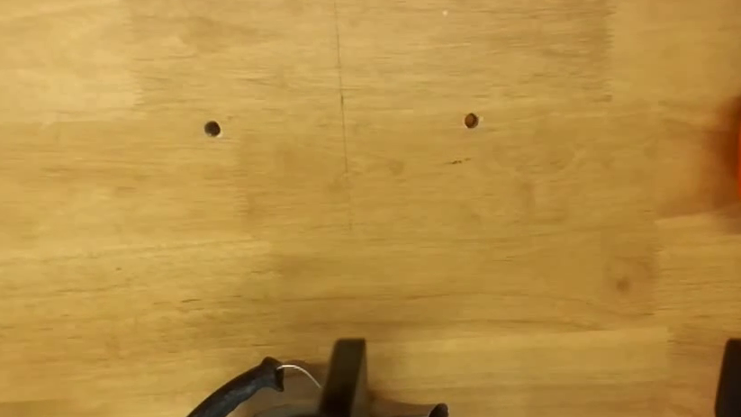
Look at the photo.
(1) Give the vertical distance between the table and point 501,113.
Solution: Its height is 0.0in.
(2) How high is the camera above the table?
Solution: The camera is at 16.7in.
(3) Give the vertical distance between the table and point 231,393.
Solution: It's 0.6in up.
